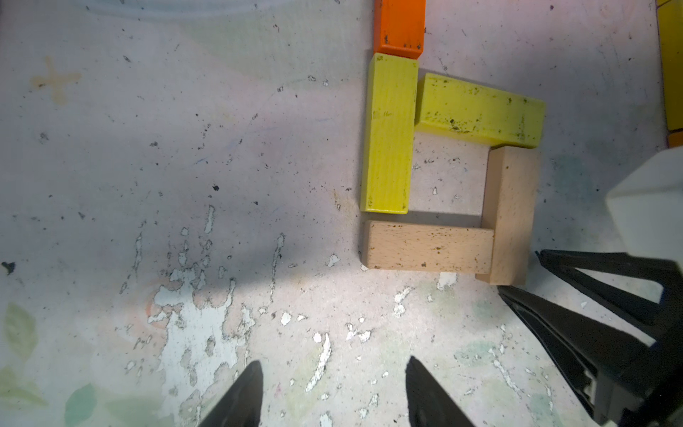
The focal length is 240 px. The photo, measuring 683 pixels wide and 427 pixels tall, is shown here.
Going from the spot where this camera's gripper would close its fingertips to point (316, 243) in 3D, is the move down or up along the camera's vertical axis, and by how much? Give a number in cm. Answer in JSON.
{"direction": "up", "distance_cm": 4.0}

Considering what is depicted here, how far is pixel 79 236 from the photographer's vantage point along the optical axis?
0.138m

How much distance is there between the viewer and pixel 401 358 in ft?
0.570

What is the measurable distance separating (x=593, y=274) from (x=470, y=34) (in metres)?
0.202

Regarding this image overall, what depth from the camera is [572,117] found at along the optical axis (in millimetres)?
182

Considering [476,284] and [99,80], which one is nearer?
[99,80]

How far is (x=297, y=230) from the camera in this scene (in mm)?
156

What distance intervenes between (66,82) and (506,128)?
26.3cm

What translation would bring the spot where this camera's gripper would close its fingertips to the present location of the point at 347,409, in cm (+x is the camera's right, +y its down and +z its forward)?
(0.9, 7.0, 7.5)

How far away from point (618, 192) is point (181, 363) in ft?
1.139

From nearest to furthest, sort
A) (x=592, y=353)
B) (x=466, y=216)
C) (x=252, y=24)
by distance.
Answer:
1. (x=592, y=353)
2. (x=252, y=24)
3. (x=466, y=216)

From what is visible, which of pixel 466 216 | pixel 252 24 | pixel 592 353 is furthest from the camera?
pixel 466 216

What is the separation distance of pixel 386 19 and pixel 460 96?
6.3 cm

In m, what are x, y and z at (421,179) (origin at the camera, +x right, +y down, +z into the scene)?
(0.061, -0.031, 0.167)

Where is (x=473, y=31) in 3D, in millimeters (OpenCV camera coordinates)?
(95, -125, 164)

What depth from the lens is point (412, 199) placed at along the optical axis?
16.7 centimetres

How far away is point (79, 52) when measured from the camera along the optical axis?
0.132 metres

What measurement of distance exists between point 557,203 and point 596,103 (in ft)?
0.253

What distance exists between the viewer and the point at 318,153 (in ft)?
0.508

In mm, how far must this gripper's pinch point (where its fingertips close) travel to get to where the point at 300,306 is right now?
69

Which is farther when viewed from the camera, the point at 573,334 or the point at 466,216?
the point at 466,216

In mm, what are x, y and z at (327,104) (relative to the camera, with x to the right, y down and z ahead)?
(-5, -73, 153)

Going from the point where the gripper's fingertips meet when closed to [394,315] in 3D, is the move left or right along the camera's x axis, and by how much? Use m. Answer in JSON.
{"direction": "right", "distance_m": 0.043}

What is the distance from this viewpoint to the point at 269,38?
145mm

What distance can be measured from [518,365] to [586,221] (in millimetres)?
121

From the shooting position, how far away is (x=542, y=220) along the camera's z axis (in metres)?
0.185

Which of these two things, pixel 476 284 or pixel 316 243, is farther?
pixel 476 284
